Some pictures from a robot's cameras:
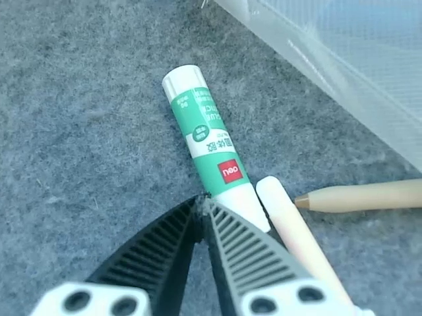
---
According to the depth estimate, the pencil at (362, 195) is 0.118m from the camera.
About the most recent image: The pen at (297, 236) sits 0.118m from the camera.
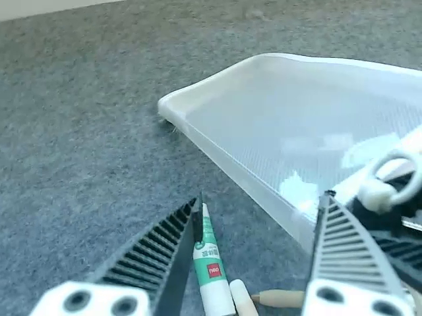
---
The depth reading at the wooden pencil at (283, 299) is 0.195m.
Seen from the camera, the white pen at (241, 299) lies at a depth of 0.194m.
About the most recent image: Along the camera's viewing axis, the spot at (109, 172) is 0.271m out.
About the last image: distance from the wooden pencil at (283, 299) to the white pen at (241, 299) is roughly 0.028m
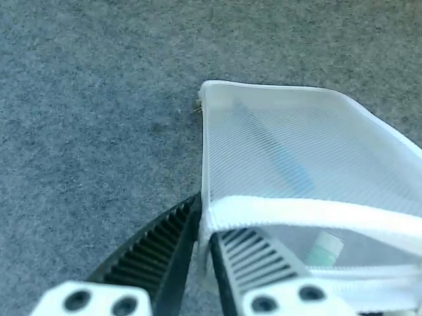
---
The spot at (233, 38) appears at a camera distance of 0.313m.
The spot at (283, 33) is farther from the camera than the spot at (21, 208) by 0.060m.
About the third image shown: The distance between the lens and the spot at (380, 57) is 0.301m.
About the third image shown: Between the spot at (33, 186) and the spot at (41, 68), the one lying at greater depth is the spot at (41, 68).
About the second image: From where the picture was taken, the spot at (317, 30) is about 0.348m away.
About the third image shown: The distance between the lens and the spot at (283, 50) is 0.306m.
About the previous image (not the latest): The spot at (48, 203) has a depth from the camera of 0.261m.
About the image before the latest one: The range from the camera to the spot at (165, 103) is 0.286m.
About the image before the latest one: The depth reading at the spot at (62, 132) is 0.305m.
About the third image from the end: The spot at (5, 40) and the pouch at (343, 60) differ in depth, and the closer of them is the pouch at (343, 60).
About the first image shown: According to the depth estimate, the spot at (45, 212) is 0.158m from the camera.
